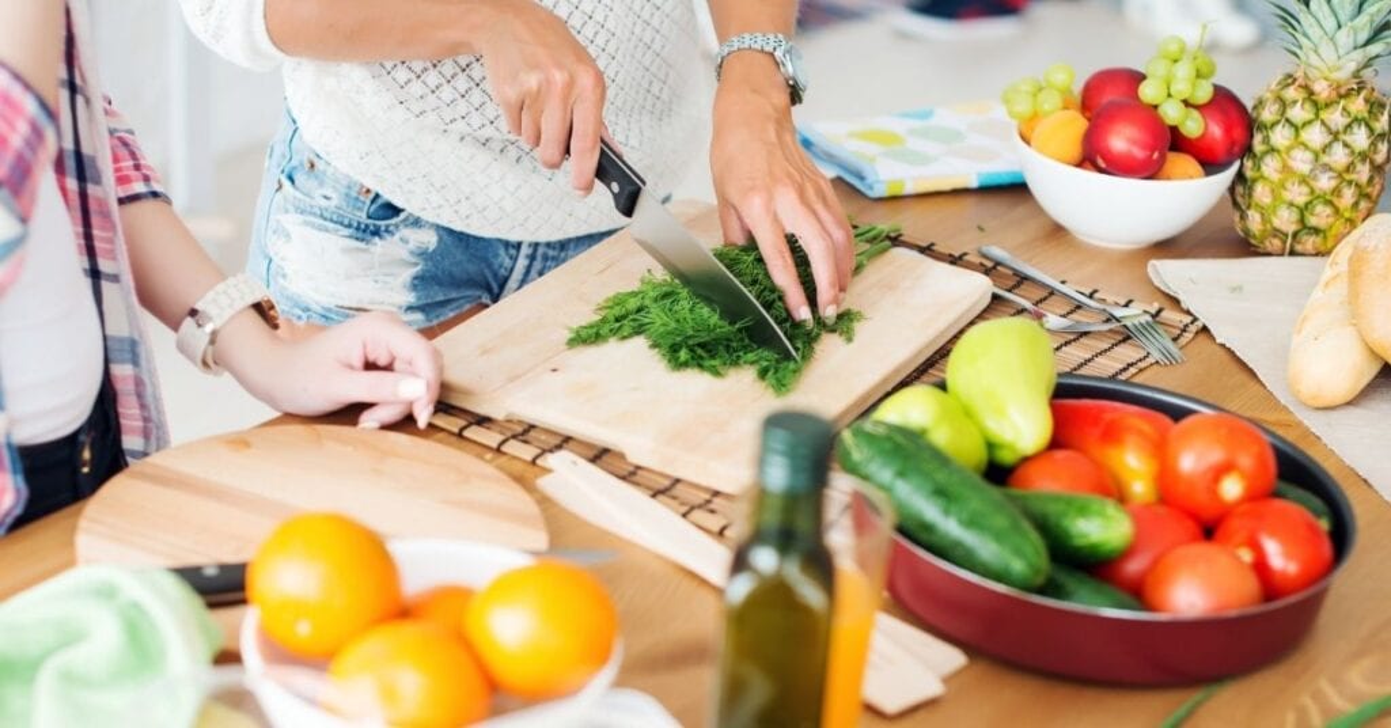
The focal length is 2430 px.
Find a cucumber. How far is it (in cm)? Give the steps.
Location: (944, 504)
Edge pixels: (848, 429), (1045, 576)
Size in the image = sqrt((1045 - 848)**2 + (576 - 429)**2) = 246 px
Physical size ~ 13.2 cm
Distance = focal length * physical size / size in the image = 2430 * 13.2 / 246 = 130.4 cm
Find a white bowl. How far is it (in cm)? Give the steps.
Location: (1119, 200)
Edge pixels: (1031, 190), (1212, 208)
Size in the image = sqrt((1212 - 1031)**2 + (208 - 190)**2) = 182 px
Physical size ~ 14.0 cm
Distance = focal length * physical size / size in the image = 2430 * 14.0 / 182 = 186.9 cm
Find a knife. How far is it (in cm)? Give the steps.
Location: (232, 573)
Edge pixels: (174, 573), (613, 553)
Size in the image = sqrt((613 - 174)**2 + (573 - 553)**2) = 439 px
Physical size ~ 23.6 cm
Distance = focal length * physical size / size in the image = 2430 * 23.6 / 439 = 130.6 cm
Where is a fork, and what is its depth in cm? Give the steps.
Location: (1117, 314)
Edge pixels: (982, 246), (1182, 353)
Size in the image = sqrt((1182 - 982)**2 + (353 - 246)**2) = 227 px
Physical size ~ 16.2 cm
Distance = focal length * physical size / size in the image = 2430 * 16.2 / 227 = 173.4 cm
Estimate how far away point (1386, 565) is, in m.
1.44
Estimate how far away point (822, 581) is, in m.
1.09
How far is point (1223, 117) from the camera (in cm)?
186.6
